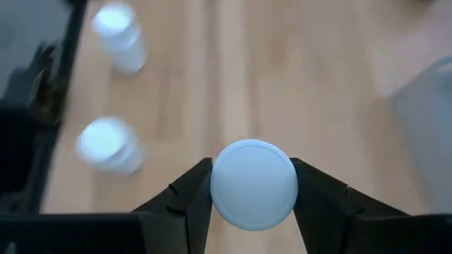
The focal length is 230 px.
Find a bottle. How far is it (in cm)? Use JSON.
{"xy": [115, 25], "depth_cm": 22.8}
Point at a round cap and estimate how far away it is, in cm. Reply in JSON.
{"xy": [253, 177], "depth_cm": 8.8}
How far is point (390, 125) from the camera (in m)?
0.318
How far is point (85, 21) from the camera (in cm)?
30.6
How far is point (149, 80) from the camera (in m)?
0.289
